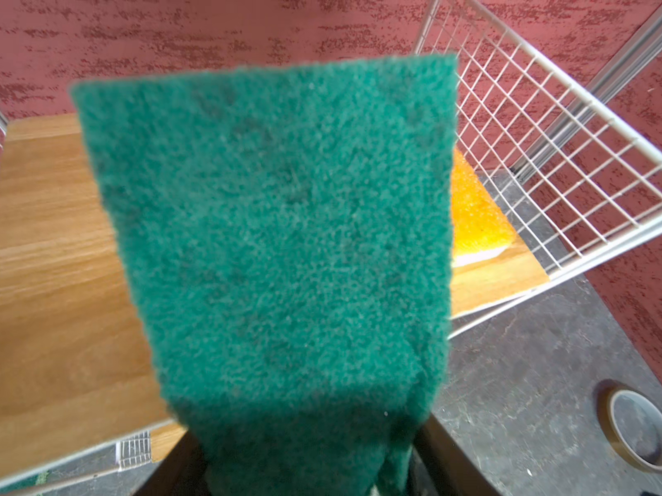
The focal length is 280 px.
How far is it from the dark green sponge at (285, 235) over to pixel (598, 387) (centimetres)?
57.1 cm
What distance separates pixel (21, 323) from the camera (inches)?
4.6 in
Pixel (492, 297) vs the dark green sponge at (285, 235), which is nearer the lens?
the dark green sponge at (285, 235)
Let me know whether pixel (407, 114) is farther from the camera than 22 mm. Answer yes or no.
yes
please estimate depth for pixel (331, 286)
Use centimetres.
5.7 cm
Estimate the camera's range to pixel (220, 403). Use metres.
0.059 m
